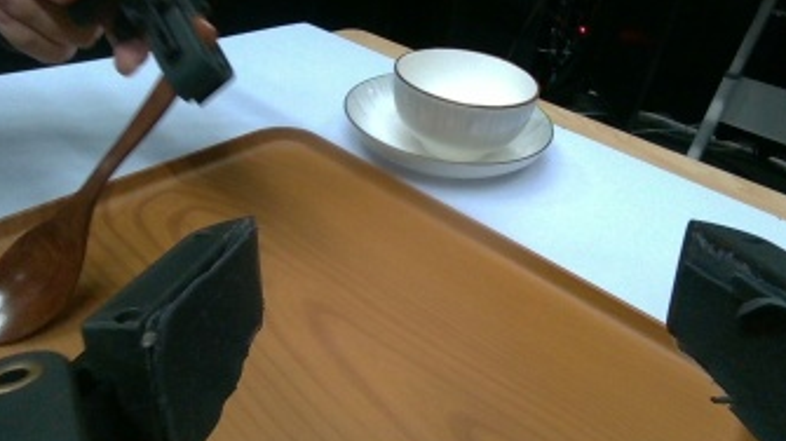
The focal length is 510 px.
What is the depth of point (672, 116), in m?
1.817
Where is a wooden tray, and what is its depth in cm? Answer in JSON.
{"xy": [458, 381], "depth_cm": 25.0}
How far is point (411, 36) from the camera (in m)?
1.753
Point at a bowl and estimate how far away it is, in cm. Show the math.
Position in the image: (468, 111)
Opposite edges: (397, 105), (536, 105)
Size in the image = 536 - 397 = 139 px
Real size ≈ 10.3 cm
Distance from the camera = focal length × real size / size in the image = 510 × 10.3 / 139 = 37.8 cm
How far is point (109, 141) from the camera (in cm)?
39.2
